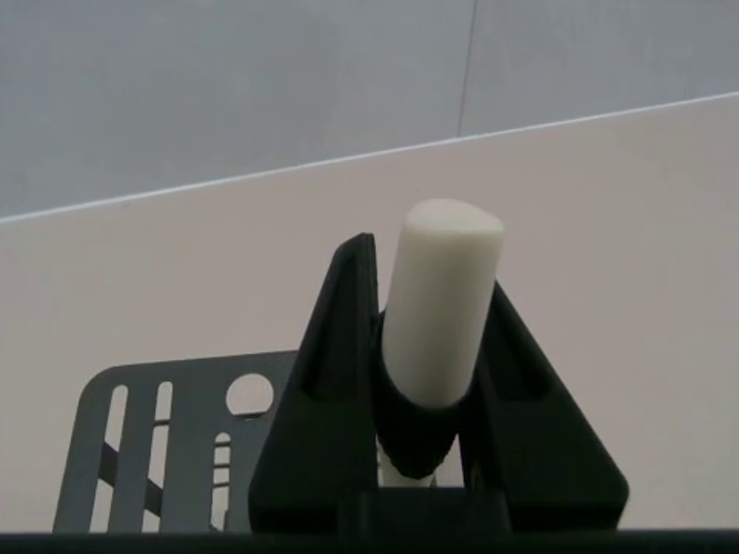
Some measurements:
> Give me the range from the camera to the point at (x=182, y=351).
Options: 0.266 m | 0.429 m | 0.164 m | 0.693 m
0.429 m
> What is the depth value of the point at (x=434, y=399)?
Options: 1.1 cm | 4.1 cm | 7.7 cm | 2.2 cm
7.7 cm
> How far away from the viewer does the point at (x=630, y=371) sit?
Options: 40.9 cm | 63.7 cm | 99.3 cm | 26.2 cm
40.9 cm
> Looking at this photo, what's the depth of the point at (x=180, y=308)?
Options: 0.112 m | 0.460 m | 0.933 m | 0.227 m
0.460 m
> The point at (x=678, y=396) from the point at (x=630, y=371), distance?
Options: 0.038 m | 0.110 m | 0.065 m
0.038 m
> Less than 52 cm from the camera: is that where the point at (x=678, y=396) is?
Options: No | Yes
Yes
